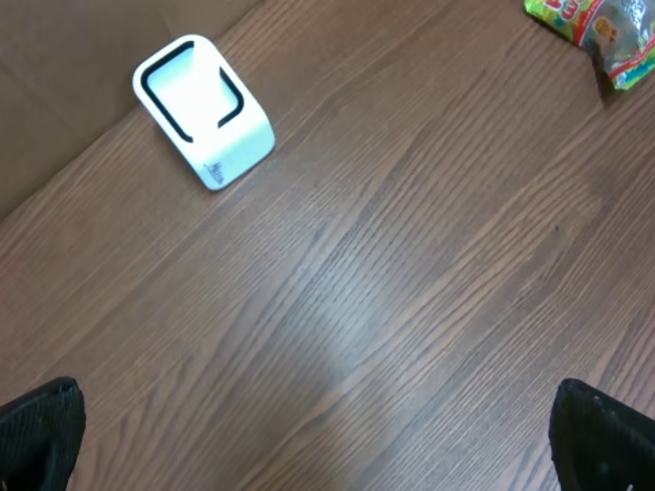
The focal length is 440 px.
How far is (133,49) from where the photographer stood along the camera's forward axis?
0.451m

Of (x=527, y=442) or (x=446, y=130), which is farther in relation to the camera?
(x=446, y=130)

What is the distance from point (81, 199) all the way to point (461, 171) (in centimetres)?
41.4

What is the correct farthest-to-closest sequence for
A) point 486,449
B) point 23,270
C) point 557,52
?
point 557,52, point 23,270, point 486,449

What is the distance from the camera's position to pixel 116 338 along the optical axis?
435 millimetres

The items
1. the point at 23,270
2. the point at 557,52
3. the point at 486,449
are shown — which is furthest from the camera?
the point at 557,52

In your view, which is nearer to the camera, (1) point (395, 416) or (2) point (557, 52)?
(1) point (395, 416)

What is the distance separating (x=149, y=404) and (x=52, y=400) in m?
0.384

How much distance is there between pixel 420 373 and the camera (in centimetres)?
42.7

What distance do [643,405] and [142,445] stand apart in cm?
47.1

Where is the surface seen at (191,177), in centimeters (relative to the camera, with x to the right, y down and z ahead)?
(-14.8, -7.4, 47.9)

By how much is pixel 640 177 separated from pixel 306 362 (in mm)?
399

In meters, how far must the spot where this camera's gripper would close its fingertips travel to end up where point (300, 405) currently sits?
0.346

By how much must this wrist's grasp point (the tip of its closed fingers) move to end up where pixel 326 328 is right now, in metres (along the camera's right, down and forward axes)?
(0.004, 0.047, 0.343)

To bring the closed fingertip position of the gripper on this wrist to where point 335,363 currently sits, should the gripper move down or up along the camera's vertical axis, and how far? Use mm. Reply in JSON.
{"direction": "down", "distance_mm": 80}

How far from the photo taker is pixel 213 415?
1.370 ft

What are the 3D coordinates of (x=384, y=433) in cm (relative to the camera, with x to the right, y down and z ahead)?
(5.2, 17.5, 41.4)

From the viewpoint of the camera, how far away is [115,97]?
18.71 inches

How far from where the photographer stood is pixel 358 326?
1.439 ft

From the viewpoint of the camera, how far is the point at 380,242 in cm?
46.0

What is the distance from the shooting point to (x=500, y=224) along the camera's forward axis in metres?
0.465

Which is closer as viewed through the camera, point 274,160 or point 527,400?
point 527,400

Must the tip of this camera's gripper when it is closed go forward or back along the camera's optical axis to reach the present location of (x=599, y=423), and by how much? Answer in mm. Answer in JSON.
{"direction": "back", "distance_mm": 17}

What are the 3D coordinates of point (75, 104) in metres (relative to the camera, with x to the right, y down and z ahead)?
(-0.259, -0.146, 0.444)

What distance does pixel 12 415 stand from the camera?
7.0cm

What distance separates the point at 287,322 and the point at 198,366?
96mm

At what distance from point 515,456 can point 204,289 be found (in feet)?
1.098
